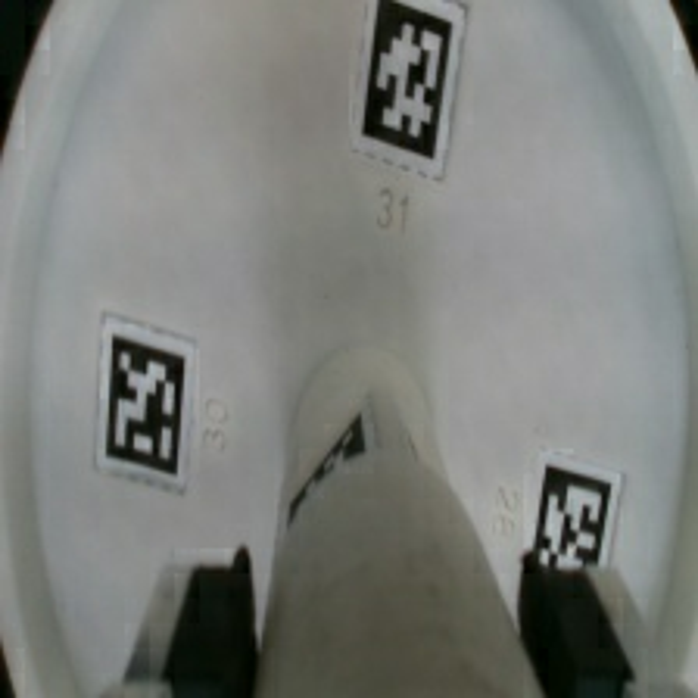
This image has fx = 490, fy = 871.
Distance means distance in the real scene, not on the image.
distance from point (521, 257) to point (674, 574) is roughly 7.4 centimeters
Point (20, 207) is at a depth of 12.5 centimeters.
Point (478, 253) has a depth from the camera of 13.7 centimeters.
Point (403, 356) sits 14.1 centimeters from the camera.
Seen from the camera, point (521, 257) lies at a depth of 13.7 centimeters.
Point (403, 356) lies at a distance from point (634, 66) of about 7.4 centimeters.
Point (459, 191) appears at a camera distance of 13.5 centimeters.
